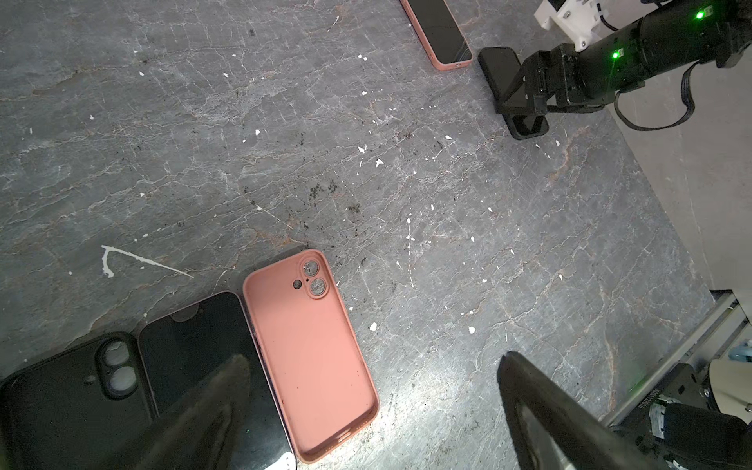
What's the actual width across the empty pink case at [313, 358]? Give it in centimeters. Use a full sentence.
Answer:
The breadth of the empty pink case at [313, 358] is about 7.8 centimeters.
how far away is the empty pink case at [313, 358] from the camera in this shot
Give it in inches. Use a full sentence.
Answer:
The empty pink case at [313, 358] appears at a camera distance of 9.1 inches.
